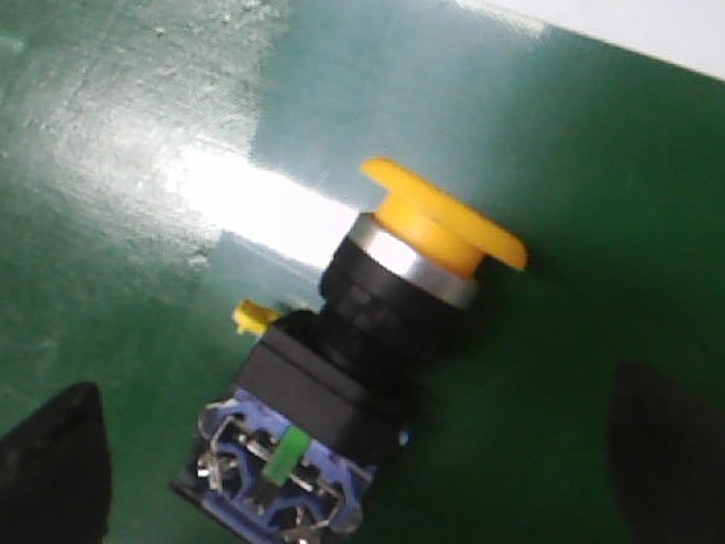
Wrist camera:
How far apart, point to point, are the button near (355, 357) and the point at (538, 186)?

Approximately 5.9 centimeters

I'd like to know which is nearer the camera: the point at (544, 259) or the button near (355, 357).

The button near (355, 357)

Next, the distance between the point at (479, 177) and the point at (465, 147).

Approximately 0.8 centimeters

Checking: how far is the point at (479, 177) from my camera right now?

Approximately 17.1 centimeters

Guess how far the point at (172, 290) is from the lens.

Approximately 17.9 centimeters

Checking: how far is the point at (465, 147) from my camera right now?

Approximately 17.1 centimeters

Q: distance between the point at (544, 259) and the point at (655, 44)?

Approximately 5.5 centimeters

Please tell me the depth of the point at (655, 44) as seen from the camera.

Approximately 16.9 centimeters

